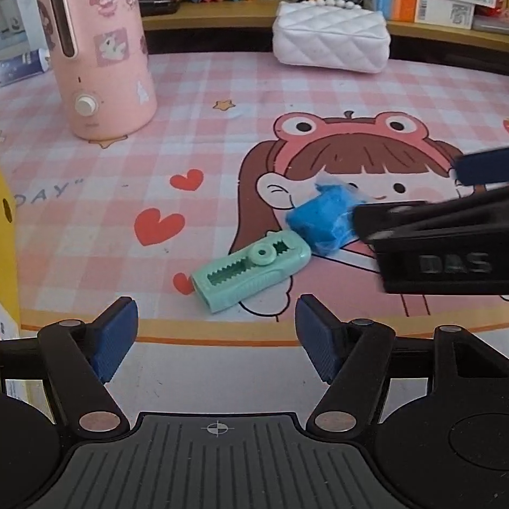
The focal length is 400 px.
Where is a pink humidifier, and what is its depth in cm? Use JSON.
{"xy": [97, 43], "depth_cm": 27.3}
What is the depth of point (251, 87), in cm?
38.4
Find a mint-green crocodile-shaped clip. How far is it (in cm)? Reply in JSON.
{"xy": [250, 270], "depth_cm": 20.7}
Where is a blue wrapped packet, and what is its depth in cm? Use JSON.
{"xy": [319, 224], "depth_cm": 22.0}
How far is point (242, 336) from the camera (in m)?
0.196
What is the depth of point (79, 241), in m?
0.250
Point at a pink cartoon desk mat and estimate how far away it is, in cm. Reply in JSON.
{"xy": [164, 159], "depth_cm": 30.8}
